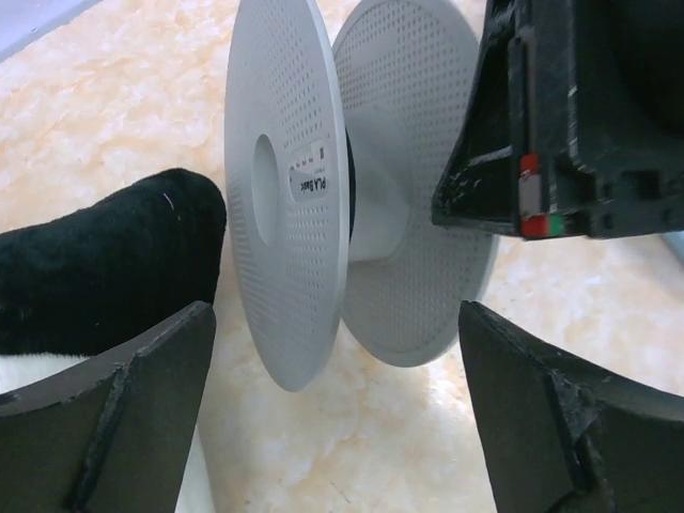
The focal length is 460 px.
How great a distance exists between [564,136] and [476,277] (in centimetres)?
8.8

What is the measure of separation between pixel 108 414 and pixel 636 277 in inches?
14.76

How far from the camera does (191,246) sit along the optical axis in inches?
10.17

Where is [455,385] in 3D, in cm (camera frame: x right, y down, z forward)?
(7.6, 8.6, 30.8)

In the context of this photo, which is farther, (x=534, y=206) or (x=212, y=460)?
(x=212, y=460)

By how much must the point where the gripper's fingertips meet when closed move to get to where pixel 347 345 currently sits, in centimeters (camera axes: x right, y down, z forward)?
(0.6, 4.2, 16.8)

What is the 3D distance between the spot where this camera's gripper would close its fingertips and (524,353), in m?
0.064

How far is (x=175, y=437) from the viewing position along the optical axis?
0.380 feet

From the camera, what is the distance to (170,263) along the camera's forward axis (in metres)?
0.236

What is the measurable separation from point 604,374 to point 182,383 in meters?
0.099

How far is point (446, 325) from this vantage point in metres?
0.194

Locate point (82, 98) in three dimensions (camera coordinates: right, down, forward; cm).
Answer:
(-22.9, -13.9, 40.2)

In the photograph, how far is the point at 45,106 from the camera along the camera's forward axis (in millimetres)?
397

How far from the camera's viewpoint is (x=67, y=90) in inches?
15.99

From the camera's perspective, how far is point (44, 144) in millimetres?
379

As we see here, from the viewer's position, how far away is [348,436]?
291 mm

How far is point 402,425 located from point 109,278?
0.196 meters

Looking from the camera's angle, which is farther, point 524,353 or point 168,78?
point 168,78

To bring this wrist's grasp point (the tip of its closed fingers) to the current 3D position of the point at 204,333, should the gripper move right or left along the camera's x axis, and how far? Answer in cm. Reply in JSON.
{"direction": "left", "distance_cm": 4.0}

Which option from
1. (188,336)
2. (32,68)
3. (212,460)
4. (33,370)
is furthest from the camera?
(32,68)

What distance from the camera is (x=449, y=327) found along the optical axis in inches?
7.55

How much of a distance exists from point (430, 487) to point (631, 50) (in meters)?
0.262

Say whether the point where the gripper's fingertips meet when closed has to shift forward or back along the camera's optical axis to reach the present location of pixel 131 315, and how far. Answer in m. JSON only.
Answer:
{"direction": "forward", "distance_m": 0.055}

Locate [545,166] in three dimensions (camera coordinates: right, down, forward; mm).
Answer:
(45, -20, 102)

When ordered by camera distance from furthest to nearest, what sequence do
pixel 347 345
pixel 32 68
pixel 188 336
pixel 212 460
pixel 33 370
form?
pixel 32 68 → pixel 347 345 → pixel 212 460 → pixel 33 370 → pixel 188 336

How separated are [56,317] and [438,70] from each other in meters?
0.185

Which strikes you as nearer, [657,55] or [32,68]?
[657,55]
